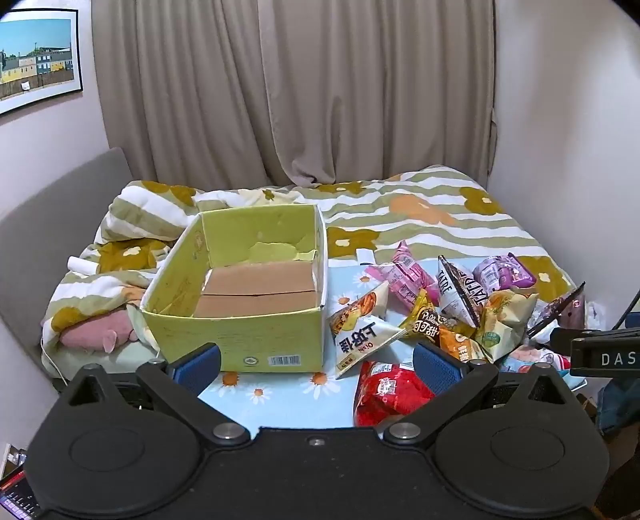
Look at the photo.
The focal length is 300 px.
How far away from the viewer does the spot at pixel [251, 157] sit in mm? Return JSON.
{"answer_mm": 1489}
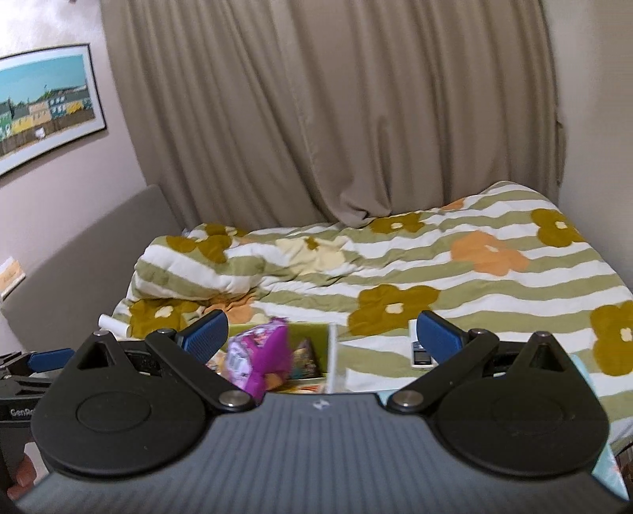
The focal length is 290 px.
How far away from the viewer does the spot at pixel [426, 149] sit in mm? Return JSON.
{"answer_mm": 1205}
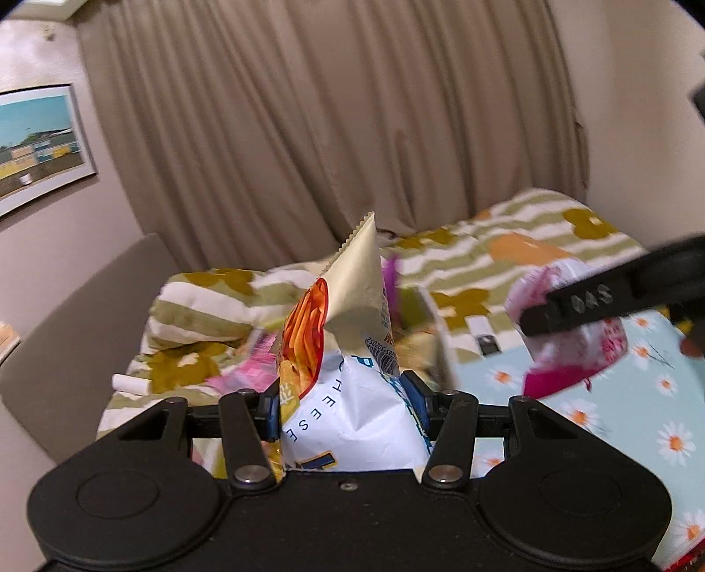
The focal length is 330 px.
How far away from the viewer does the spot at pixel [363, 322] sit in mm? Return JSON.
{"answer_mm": 130}
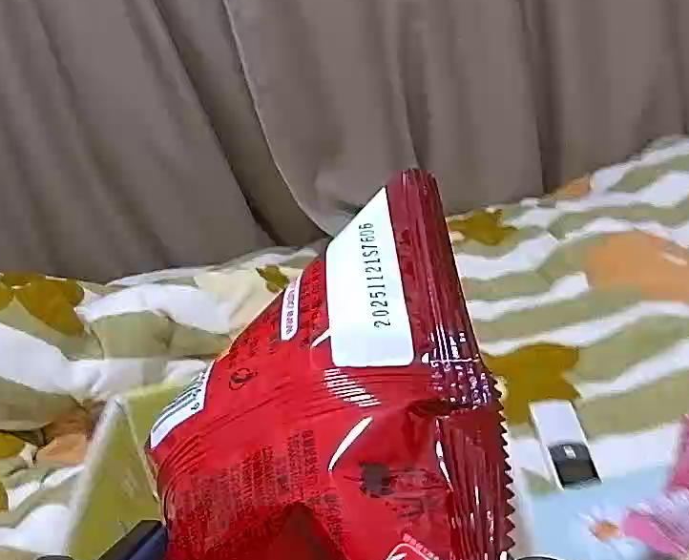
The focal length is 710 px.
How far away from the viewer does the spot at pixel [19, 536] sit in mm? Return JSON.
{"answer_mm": 739}
